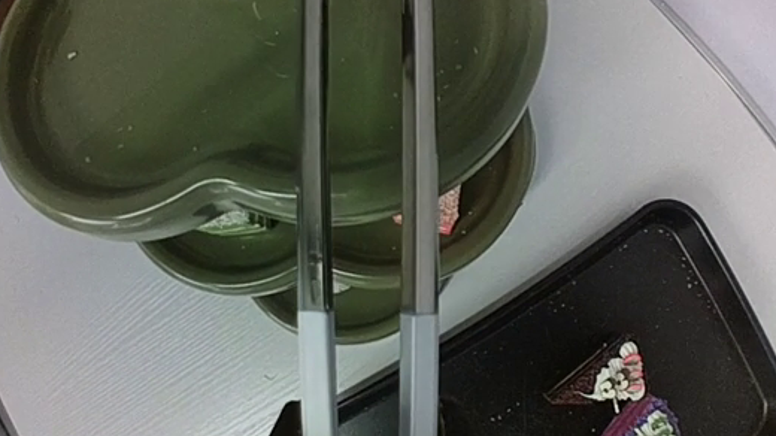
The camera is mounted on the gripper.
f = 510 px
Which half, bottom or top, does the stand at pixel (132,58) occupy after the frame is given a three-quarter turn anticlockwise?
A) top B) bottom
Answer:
A)
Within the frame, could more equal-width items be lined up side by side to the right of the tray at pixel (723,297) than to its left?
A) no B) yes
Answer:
A)
